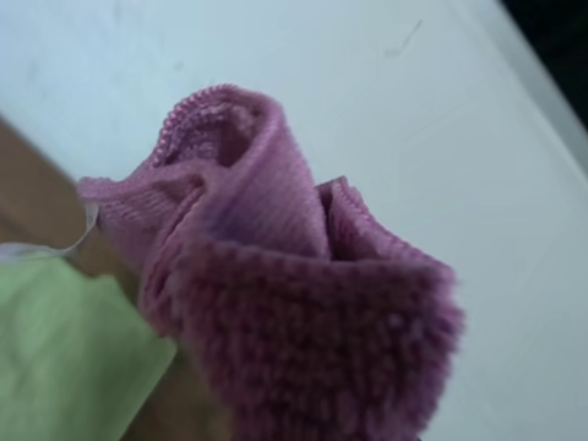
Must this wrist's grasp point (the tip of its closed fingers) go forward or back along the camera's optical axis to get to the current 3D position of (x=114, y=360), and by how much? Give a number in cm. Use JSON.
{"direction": "forward", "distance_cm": 20.6}

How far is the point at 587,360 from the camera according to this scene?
0.421m

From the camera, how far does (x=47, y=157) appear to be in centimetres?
39.9

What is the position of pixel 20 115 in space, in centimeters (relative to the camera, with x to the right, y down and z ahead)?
(-25.9, -9.9, 39.4)

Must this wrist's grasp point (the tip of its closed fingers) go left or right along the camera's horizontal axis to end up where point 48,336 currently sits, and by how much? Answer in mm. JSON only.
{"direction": "left", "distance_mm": 171}

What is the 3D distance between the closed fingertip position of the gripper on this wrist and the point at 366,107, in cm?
29.2

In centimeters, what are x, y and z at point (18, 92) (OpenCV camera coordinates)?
(-25.7, -12.0, 38.9)

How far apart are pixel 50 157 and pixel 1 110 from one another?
0.189 feet

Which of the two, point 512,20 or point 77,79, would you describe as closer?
point 512,20

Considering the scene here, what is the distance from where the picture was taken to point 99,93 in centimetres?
38.3

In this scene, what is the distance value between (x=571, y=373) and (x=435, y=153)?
0.315 meters

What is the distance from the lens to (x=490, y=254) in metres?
0.386

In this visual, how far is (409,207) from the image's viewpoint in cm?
37.9

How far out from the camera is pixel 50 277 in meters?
0.300

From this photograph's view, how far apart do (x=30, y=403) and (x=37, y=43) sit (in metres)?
0.304

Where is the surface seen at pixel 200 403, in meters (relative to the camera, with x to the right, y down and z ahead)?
(-0.085, 0.167, 0.369)

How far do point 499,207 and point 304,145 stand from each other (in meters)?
0.194

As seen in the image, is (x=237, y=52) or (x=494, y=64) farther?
(x=237, y=52)

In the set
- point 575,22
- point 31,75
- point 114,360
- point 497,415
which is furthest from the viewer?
point 497,415

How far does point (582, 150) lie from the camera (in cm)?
33.3

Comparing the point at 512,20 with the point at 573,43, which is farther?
the point at 573,43

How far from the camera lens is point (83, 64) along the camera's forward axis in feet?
1.230

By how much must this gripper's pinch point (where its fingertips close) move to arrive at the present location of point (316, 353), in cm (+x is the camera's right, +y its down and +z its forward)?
(-0.3, -1.5, -4.0)

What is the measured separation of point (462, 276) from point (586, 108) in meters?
0.197

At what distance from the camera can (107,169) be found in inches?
16.04

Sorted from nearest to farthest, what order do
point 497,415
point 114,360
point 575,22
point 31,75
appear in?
point 114,360 < point 575,22 < point 31,75 < point 497,415

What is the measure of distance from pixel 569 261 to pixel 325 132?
274 mm
